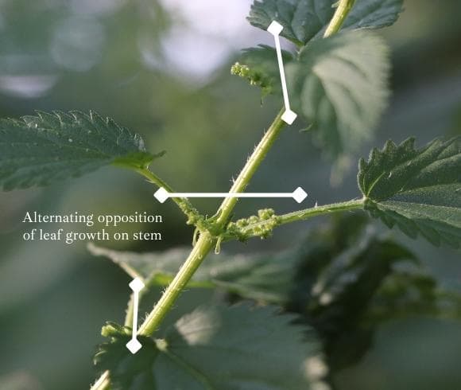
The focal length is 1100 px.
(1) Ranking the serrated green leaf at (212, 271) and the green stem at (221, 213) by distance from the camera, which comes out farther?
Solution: the serrated green leaf
